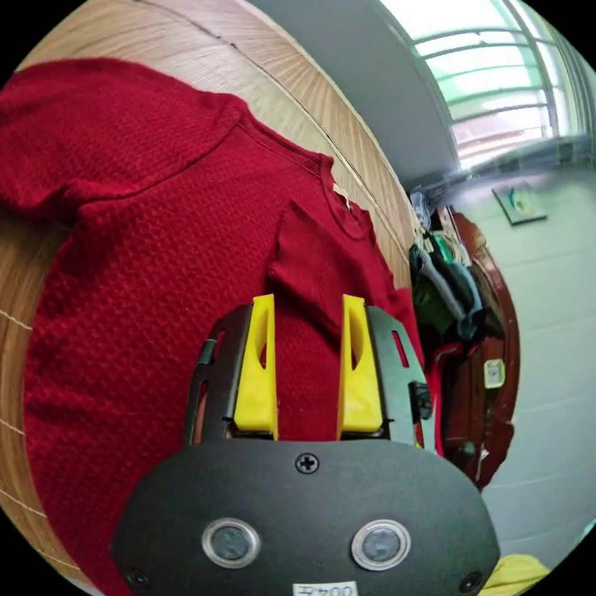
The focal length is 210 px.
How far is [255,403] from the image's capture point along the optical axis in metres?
0.07

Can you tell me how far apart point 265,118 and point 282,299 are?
0.930 ft

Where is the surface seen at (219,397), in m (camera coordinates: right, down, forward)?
(-0.029, 0.036, 0.068)

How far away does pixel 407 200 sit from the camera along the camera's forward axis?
1.27 meters

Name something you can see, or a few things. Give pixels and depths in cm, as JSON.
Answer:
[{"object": "sweater", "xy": [141, 251], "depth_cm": 11.8}]

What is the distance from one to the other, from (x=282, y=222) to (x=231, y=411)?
21.1 cm

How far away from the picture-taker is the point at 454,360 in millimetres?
861

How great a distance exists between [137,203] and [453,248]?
1.37 m

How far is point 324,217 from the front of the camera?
0.30m

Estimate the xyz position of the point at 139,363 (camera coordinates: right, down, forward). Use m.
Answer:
(-0.101, 0.040, 0.107)

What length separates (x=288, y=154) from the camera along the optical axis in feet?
0.87

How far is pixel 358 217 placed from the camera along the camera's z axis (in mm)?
419

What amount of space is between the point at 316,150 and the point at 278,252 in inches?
11.18

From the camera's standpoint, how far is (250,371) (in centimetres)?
7.8

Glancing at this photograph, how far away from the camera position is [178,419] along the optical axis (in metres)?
0.12

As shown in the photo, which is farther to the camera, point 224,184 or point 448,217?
point 448,217

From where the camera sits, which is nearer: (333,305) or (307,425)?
(307,425)

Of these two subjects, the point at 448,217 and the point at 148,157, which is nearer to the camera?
the point at 148,157
